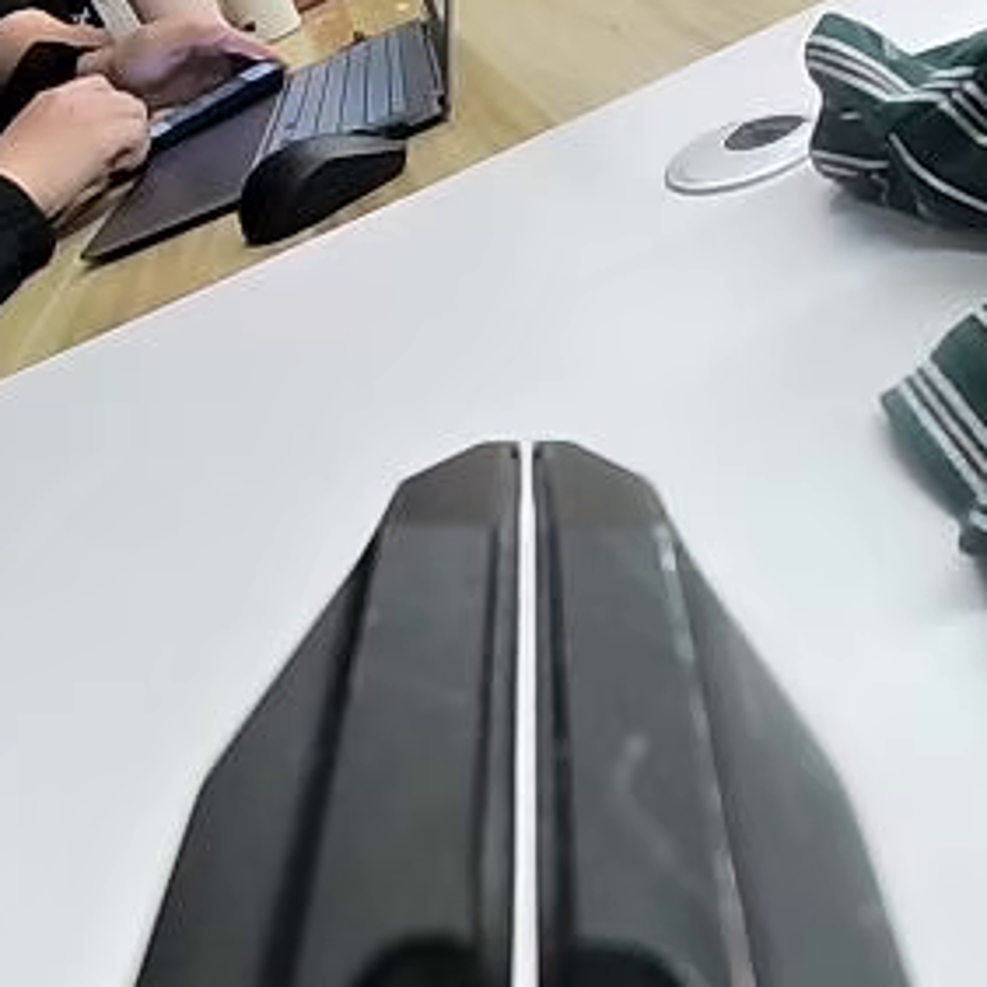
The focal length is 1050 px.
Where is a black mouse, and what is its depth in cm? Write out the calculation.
Location: (313, 176)
Edge pixels: (239, 216), (389, 141)
Size in pixels = √((389 − 239)² + (216 − 141)²) = 168 px
Actual size ≈ 8.5 cm
Distance = focal length × actual size / size in pixels = 1050 × 8.5 / 168 = 53.1 cm
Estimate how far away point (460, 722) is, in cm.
6.2
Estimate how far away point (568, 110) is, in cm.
51.2
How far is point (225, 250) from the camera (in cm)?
55.4
